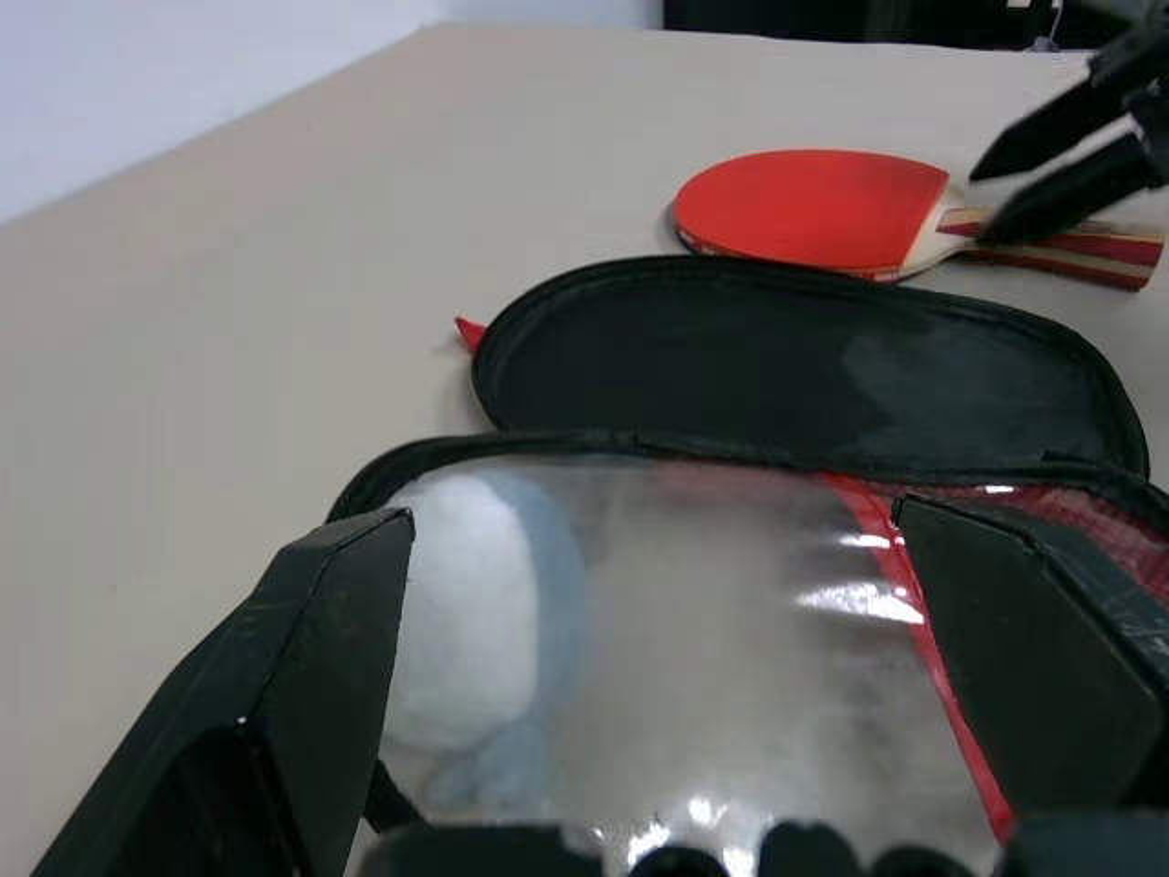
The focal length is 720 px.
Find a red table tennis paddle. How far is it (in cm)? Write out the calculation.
Location: (866, 214)
Opposite edges: (684, 187), (1157, 261)
Apparent size = sqrt((1157 - 684)**2 + (261 - 187)**2) = 479 px
Actual size ~ 24.0 cm
Depth = focal length * actual size / apparent size = 720 * 24.0 / 479 = 36.1 cm
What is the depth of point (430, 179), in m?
0.47
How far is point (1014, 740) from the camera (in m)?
0.08
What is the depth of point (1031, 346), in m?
0.30
